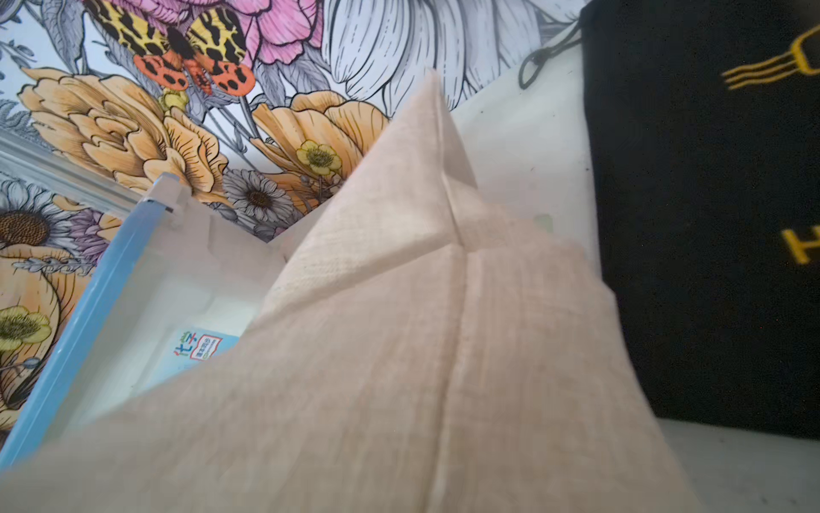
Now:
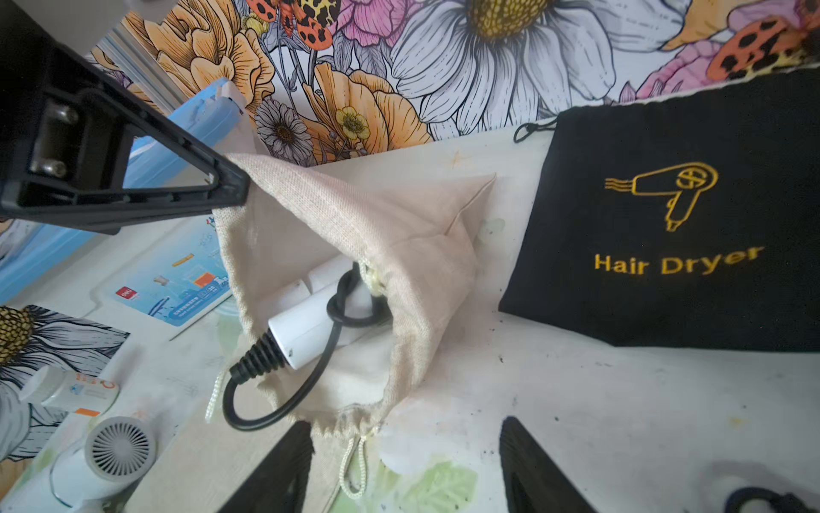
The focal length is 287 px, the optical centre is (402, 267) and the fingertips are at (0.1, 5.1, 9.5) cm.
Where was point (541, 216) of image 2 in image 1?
[616, 190]
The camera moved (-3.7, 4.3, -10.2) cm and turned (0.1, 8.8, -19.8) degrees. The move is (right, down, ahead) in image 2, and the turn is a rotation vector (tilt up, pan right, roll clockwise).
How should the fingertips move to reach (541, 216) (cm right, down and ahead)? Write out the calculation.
Match in image 1: (616, 190)
Lens distortion: small
Corrected for the turn = (616, 190) rotated by (-0.1, -8.8, 19.8) degrees = (566, 260)
Parallax in y = 260 - 216 = 44 px
Pixels from centre = 260 - 267 = -7 px
Depth = (focal length × move down - pixels from centre × move ahead) / parallax = (287 × 4.3 - (-7) × (-10.2)) / 44 = (1234.1 - 71.4) / 44 = 1162.7 / 44 = 26.4 cm
Right of the camera ≈ 12.8 cm
Down from the camera ≈ -4.4 cm
Offset = (right, down, depth) - fingertips = (12.8, -4.4, 26.4) - (0.1, 5.1, 9.5) = (12.7, -9.5, 16.9) cm
Between the fingers? no
